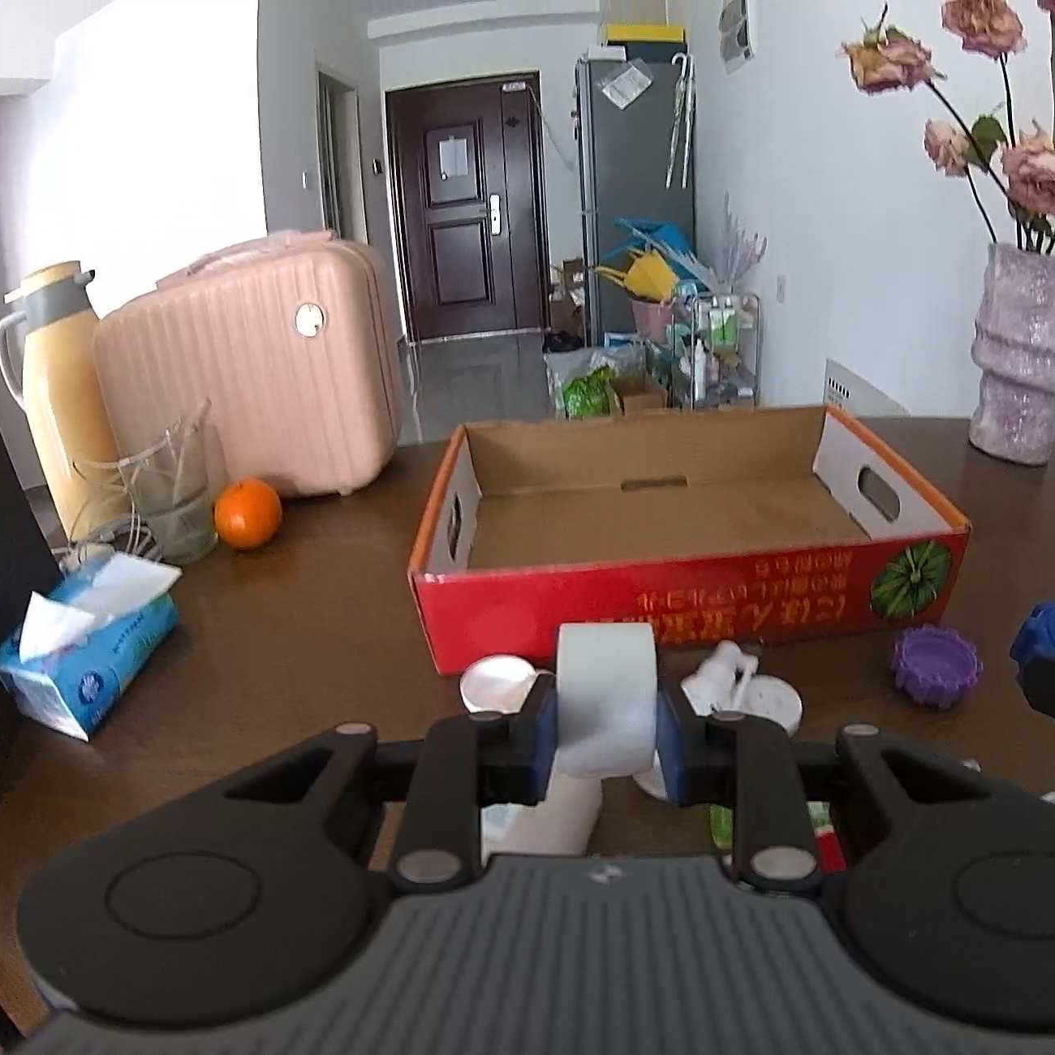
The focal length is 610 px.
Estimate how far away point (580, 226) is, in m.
4.219
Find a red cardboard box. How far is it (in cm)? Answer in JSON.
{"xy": [742, 525], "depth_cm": 47.2}
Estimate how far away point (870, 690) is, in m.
0.313
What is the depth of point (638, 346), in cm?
273.8
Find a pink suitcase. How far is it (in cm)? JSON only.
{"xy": [277, 327], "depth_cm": 44.1}
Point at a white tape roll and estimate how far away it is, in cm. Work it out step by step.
Position in the image: (606, 668)
Opposite edges: (605, 777), (607, 624)
Size in the image = √((607 − 605)² + (777 − 624)²) = 153 px
Real size ≈ 3.8 cm
Distance = focal length × real size / size in the image = 610 × 3.8 / 153 = 15.2 cm
